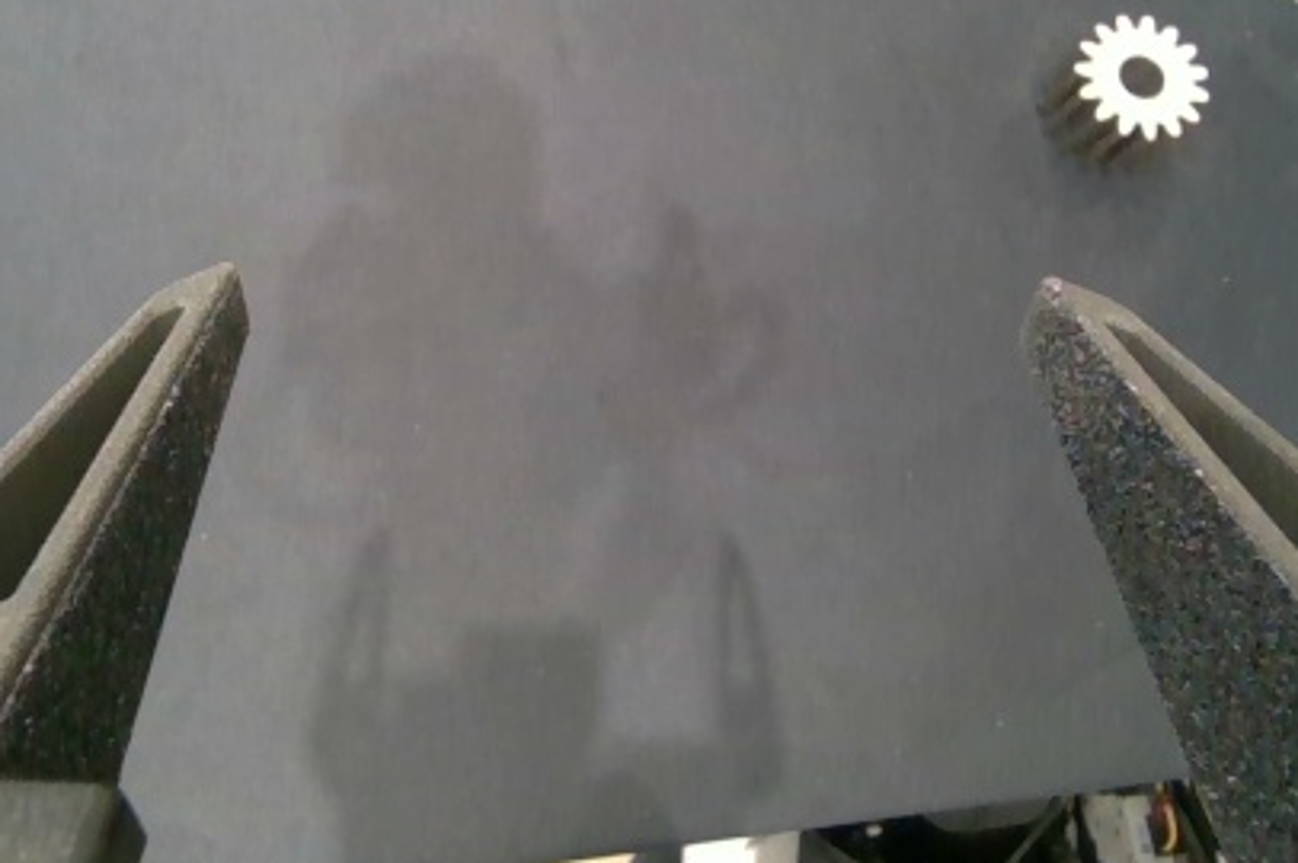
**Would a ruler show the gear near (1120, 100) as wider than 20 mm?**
Yes.

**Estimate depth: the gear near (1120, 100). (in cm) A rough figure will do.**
32 cm.

